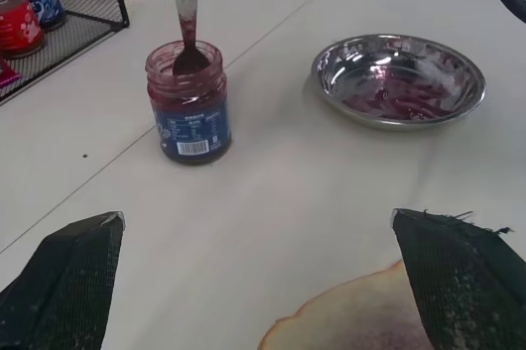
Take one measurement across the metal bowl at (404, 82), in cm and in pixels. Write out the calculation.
Real span ≈ 13.3 cm
Endpoints: (316, 82), (484, 82)
Apparent span = 484 - 316 = 168 px
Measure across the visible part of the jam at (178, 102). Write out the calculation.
Real span ≈ 5.2 cm
Endpoints: (151, 105), (226, 99)
Apparent span = sqrt((226 - 151)^2 + (105 - 99)^2) = 75 px
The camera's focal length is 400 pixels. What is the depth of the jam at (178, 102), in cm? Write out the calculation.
Distance from the camera = focal length * real span / apparent span = 400 * 5.2 / 75 = 27.7 cm
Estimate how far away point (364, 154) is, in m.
0.30
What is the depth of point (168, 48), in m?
0.27
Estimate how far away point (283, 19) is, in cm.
46.8
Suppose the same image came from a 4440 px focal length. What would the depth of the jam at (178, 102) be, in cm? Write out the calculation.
Distance from the camera = focal length * real span / apparent span = 4440 * 5.2 / 75 = 307.8 cm
